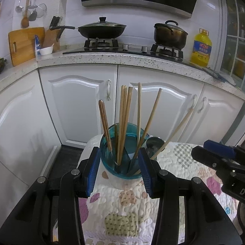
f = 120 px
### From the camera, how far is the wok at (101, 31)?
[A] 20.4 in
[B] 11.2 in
[A]

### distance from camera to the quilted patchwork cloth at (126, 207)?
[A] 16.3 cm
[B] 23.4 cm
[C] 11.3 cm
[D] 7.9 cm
[B]

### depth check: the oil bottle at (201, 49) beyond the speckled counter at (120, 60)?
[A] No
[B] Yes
[B]

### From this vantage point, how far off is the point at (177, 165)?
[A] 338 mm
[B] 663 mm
[A]

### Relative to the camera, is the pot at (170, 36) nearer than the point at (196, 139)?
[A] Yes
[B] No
[A]

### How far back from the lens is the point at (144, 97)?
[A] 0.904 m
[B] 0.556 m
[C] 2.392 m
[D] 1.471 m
[B]

